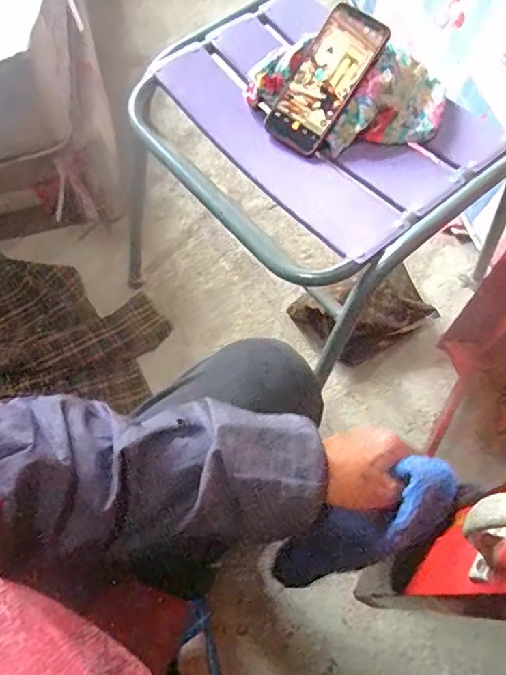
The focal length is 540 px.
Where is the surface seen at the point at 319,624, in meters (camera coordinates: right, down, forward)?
(0.099, 0.425, 0.791)

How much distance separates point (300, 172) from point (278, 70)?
12.8cm

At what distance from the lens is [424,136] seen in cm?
63.8

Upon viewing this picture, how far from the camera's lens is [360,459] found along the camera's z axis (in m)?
0.400

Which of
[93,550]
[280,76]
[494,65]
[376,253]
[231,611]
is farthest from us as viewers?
[494,65]

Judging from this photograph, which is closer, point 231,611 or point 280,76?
point 280,76

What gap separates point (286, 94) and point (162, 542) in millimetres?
530

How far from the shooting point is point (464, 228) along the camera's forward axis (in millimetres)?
1102

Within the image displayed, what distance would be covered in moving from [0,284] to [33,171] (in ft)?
0.812

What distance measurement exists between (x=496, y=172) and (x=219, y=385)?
416mm

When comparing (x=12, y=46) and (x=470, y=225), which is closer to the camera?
(x=12, y=46)

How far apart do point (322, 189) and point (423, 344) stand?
1.614 feet

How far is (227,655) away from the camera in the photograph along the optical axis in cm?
78.0

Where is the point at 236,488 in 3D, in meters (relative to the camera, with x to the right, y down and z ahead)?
(-0.011, 0.102, 0.362)

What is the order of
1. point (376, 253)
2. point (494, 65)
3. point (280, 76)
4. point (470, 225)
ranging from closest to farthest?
point (376, 253)
point (280, 76)
point (494, 65)
point (470, 225)

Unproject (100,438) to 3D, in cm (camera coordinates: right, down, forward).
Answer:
(-9.7, 6.5, 34.5)

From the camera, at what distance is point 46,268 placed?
1.050 m

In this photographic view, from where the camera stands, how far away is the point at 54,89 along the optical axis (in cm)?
80.3

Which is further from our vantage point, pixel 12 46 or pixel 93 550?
pixel 12 46

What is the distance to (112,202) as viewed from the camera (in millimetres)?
1101

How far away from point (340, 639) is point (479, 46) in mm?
1037

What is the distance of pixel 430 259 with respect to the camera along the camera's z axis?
1.085 metres

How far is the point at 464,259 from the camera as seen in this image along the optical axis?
108.9 cm
